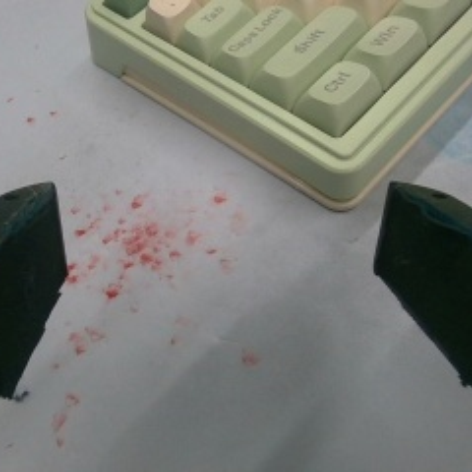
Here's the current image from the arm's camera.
Operator: A puck slides from the keyboard near (319, 81) horizontally toward the left border of the image. Will it go over the image's central vertical line?
Robot: yes
Operator: Which way, left or right, should you tell someone standing behind the camera and facing the same way to turn so the keyboard near (319, 81) is straight ahead?
Robot: right
Operator: Does a leftward nudge carry the Ctrl key near (345, 93) toward the centre or away from the centre of the image?
Robot: toward the centre
